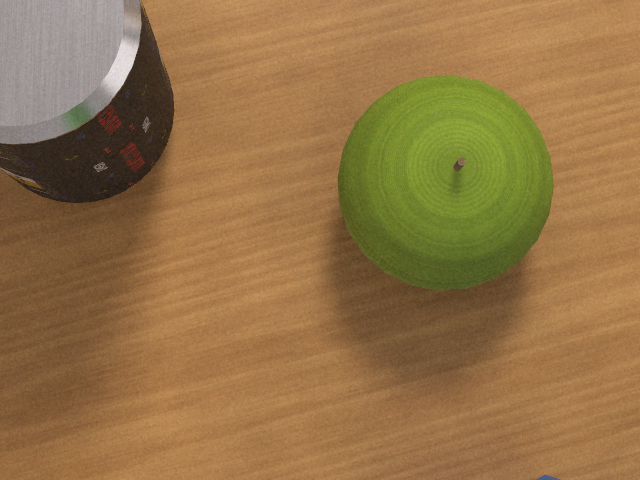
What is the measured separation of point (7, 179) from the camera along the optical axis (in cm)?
47.7

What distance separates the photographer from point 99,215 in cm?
47.7

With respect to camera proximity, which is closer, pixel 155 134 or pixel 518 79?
pixel 155 134

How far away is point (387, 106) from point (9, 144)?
0.13 metres

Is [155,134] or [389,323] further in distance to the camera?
[389,323]

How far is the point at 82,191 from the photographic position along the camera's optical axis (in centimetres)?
44.7

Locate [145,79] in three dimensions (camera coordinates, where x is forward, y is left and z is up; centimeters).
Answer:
(38.9, 5.0, 4.6)

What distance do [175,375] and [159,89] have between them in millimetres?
105

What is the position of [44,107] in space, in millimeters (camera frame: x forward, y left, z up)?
(357, 72, 34)

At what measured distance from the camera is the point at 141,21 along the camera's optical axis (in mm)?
365

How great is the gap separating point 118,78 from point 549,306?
18.9 cm

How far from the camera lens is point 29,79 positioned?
14.07 inches

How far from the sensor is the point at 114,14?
1.181ft

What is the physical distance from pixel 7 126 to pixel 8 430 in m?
0.15

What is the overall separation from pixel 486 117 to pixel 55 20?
0.14 meters

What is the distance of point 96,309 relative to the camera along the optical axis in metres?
0.47

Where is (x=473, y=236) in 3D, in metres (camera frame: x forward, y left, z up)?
(0.420, -0.047, 0.001)

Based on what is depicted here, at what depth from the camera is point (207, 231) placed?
47.7 cm

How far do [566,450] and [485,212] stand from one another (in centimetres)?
10.3

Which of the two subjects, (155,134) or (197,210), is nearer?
(155,134)

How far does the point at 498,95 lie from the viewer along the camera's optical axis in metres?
0.43
